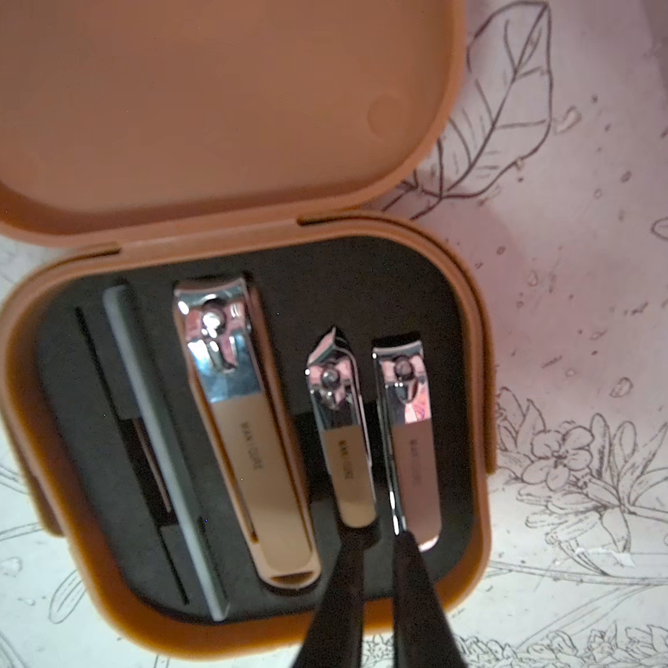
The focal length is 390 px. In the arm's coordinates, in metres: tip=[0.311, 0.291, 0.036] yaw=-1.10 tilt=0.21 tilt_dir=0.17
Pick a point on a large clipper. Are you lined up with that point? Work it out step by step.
Large clipper: pixel (241, 428)
Going straight down, the gripper lands at: (378, 522)
Error right in the picture ≈ -0.032 m
Error up in the picture ≈ 0.031 m
Picture right, in the arm's axes = (cos(yaw), sin(yaw)) = (cos(-1.10), sin(-1.10)) = (0.454, -0.891)
Picture up, in the arm's axes = (-sin(yaw), cos(yaw)) = (0.891, 0.454)
Move = error right × picture right + error up × picture up = -0.032 × (0.454, -0.891) + 0.031 × (0.891, 0.454) = (0.013, 0.043) m
Goal = tip + move = (0.311, 0.291) + (0.013, 0.043) = (0.324, 0.334) m
Length of the move = √(0.013² + 0.043²) = 0.045 m
Lined up (within 0.02 m)? 0.045 ≥ 0.02, so no
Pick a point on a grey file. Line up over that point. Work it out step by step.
Grey file: pixel (152, 428)
Going straight down, the gripper lands at: (378, 522)
Error right in the picture ≈ -0.054 m
Error up in the picture ≈ 0.030 m
Picture right, in the arm's axes = (cos(yaw), sin(yaw)) = (cos(-1.10), sin(-1.10)) = (0.454, -0.891)
Picture up, in the arm's axes = (-sin(yaw), cos(yaw)) = (0.891, 0.454)
Move = error right × picture right + error up × picture up = -0.054 × (0.454, -0.891) + 0.030 × (0.891, 0.454) = (0.002, 0.062) m
Goal = tip + move = (0.311, 0.291) + (0.002, 0.062) = (0.313, 0.353) m
Length of the move = √(0.002² + 0.062²) = 0.062 m
Lined up before moving (within 0.02 m)? 0.062 ≥ 0.02, so no
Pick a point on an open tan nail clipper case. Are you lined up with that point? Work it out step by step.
Open tan nail clipper case: pixel (15, 388)
Going straight down, the gripper lands at: (378, 522)
Error right in the picture ≈ -0.080 m
Error up in the picture ≈ 0.041 m
Picture right, in the arm's axes = (cos(yaw), sin(yaw)) = (cos(-1.10), sin(-1.10)) = (0.454, -0.891)
Picture up, in the arm's axes = (-sin(yaw), cos(yaw)) = (0.891, 0.454)
Move = error right × picture right + error up × picture up = -0.080 × (0.454, -0.891) + 0.041 × (0.891, 0.454) = (0.000, 0.090) m
Goal = tip + move = (0.311, 0.291) + (0.000, 0.090) = (0.311, 0.381) m
Length of the move = √(0.000² + 0.090²) = 0.090 m
Lined up (within 0.02 m)? 0.090 ≥ 0.02, so no
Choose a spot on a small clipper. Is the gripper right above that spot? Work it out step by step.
Small clipper: pixel (412, 442)
Going straight down, the gripper lands at: (378, 522)
Error right in the picture ≈ 0.008 m
Error up in the picture ≈ 0.025 m
Picture right, in the arm's axes = (cos(yaw), sin(yaw)) = (cos(-1.10), sin(-1.10)) = (0.454, -0.891)
Picture up, in the arm's axes = (-sin(yaw), cos(yaw)) = (0.891, 0.454)
Move = error right × picture right + error up × picture up = 0.008 × (0.454, -0.891) + 0.025 × (0.891, 0.454) = (0.026, 0.004) m
Goal = tip + move = (0.311, 0.291) + (0.026, 0.004) = (0.337, 0.295) m
Length of the move = √(0.026² + 0.004²) = 0.026 m
Lined up (within 0.02 m)? 0.026 ≥ 0.02, so no
